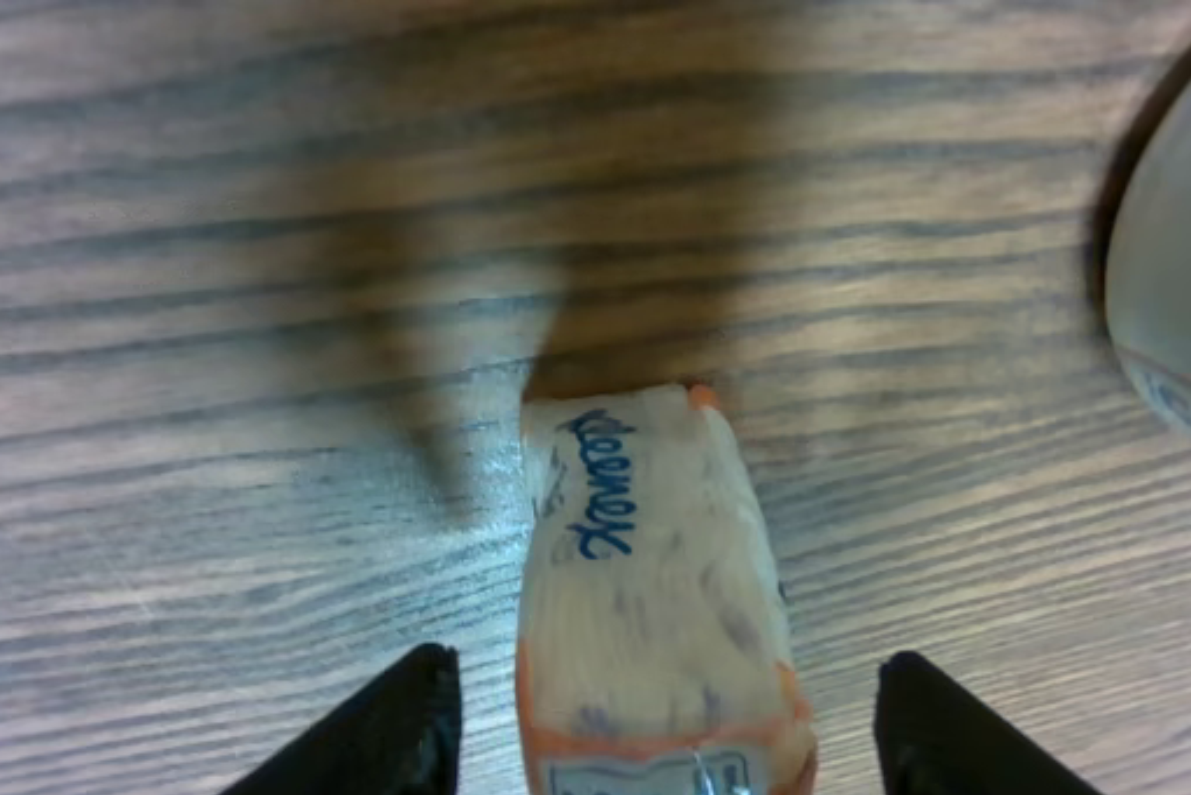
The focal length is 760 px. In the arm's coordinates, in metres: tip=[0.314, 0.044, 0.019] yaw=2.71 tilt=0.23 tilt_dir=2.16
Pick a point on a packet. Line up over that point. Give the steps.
Packet: at (665, 714)
Where the gripper would land: (643, 555)
Gap right in the picture ≈ -0.005 m (as if seen from straight overhead; perspective puts the point's pixel right of the landing spot)
Gap up in the picture ≈ 0.023 m (as if seen from straight overhead; perspective puts the point's pixel below the landing spot)
Picture right, in the arm's axes = (cos(yaw), sin(yaw)) = (cos(2.71), sin(2.71)) = (-0.908, 0.418)
Picture up, in the arm's axes = (-sin(yaw), cos(yaw)) = (-0.418, -0.908)
Move = gap right × picture right + gap up × picture up = -0.005 × (-0.908, 0.418) + 0.023 × (-0.418, -0.908) = (-0.005, -0.023) m
New position = tip + move = (0.314, 0.044) + (-0.005, -0.023) = (0.309, 0.021) m
Distance to move = √((-0.005)² + (-0.023)²) = 0.024 m
Lined up before the move (within 0.02 m)? 0.024 ≥ 0.02, so no
